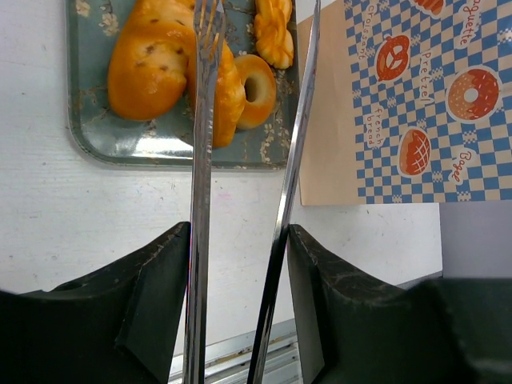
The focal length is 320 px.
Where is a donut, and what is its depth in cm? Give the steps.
Location: (257, 76)
Edges: (254, 55), (257, 125)
Size in the image = sqrt((257 - 254)^2 + (125 - 55)^2) = 70 px
Physical size: about 9.0 cm
Depth = focal length * physical size / size in the image = 320 * 9.0 / 70 = 41.1 cm
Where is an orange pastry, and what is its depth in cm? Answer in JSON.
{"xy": [274, 43], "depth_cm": 43.5}
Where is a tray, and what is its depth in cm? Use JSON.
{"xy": [113, 139], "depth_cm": 34.1}
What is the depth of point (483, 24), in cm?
28.4
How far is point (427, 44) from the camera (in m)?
0.328
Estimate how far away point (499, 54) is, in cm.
27.4
